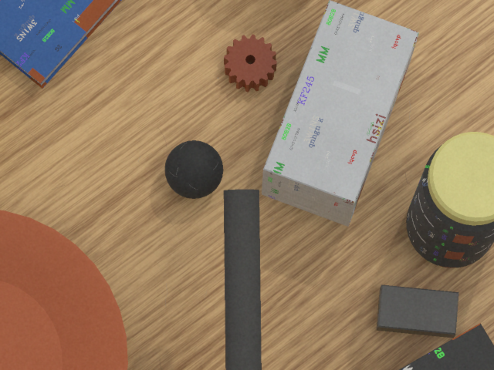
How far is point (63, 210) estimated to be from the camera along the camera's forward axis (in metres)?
1.31

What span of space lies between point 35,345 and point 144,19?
0.24 meters

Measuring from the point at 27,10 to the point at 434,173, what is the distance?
1.087ft

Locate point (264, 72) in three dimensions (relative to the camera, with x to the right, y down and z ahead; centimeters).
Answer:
(1.2, -7.7, 131.9)

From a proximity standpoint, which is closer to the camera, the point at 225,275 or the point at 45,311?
the point at 225,275

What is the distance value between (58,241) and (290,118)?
17.9 centimetres

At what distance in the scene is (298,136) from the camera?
1.25 metres

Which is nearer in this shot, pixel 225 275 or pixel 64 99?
pixel 225 275

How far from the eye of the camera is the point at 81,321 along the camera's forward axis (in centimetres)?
128.4

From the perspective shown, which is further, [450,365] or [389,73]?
[389,73]

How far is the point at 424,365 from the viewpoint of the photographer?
1157 mm

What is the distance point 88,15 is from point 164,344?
0.23 meters

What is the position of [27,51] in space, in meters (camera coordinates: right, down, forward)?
(-0.152, -0.093, 1.325)

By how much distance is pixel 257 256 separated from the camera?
1.17 m

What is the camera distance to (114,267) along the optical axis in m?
1.30

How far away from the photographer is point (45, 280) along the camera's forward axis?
4.238 ft

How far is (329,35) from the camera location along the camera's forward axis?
126.9 centimetres
